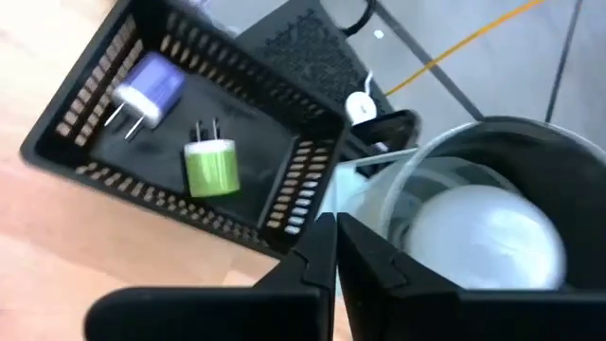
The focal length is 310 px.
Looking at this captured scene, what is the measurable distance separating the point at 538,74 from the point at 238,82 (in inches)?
107.80

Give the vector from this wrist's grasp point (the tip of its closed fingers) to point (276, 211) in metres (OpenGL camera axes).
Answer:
(-0.033, -0.012, -0.135)

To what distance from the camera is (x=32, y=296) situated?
0.172m

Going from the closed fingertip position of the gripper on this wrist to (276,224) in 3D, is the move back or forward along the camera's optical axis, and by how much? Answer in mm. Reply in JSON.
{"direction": "forward", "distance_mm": 128}

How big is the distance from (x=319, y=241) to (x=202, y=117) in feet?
0.562

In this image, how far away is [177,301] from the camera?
0.115ft

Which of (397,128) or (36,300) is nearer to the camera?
(36,300)

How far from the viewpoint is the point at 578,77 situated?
2.495 metres

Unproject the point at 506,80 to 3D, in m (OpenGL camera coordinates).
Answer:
(1.307, 0.599, -1.972)

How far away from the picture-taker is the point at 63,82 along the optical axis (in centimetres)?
15.2

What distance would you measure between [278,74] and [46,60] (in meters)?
0.138

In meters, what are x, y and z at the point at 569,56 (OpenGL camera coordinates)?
(2.249, 0.986, -2.584)

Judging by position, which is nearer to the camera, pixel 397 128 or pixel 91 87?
pixel 91 87

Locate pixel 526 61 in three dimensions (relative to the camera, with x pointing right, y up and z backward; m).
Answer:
(1.543, 0.773, -2.109)

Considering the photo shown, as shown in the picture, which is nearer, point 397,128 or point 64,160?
point 64,160

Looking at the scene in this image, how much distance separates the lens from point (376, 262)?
69 millimetres

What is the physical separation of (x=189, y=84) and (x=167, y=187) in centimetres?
7.4

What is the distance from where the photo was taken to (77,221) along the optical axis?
18.4 centimetres

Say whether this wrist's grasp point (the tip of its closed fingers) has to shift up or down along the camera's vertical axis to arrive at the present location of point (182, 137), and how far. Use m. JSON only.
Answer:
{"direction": "up", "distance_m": 0.043}

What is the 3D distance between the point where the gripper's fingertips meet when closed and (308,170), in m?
0.133

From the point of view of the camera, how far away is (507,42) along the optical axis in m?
2.003

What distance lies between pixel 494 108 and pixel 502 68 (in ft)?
0.994

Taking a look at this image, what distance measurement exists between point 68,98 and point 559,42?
11.045 ft

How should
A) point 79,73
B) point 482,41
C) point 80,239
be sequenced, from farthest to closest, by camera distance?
point 482,41 → point 80,239 → point 79,73

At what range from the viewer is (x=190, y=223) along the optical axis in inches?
7.05

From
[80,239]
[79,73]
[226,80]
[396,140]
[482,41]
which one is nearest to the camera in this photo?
[79,73]

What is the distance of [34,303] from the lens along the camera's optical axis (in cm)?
17.2
